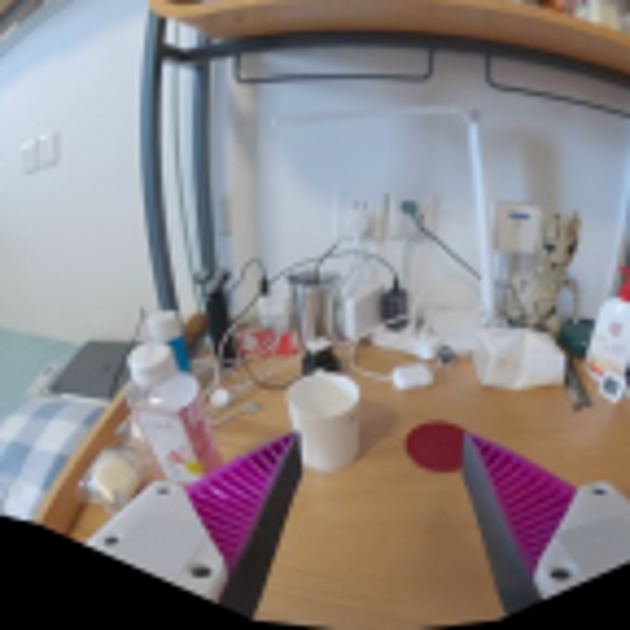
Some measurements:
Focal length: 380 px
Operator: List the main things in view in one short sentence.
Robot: A wooden desk holds a cup, a round coaster-like disc, bottles, cables, a lamp and a cat-like figure, with a shelf above and wall sockets behind.
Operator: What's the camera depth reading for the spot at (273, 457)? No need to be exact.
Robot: ~14 centimeters.
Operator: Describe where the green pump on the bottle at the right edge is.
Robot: The pump on the bottle at the right edge is red, not green, and it sits on top of the bottle.
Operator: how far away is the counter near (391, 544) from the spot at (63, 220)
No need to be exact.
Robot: ~97 centimeters.
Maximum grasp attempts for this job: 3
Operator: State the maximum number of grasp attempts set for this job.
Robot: 3 attempts
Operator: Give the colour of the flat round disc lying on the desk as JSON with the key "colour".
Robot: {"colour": "dark red"}
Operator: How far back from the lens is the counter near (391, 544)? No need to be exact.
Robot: ~31 centimeters.
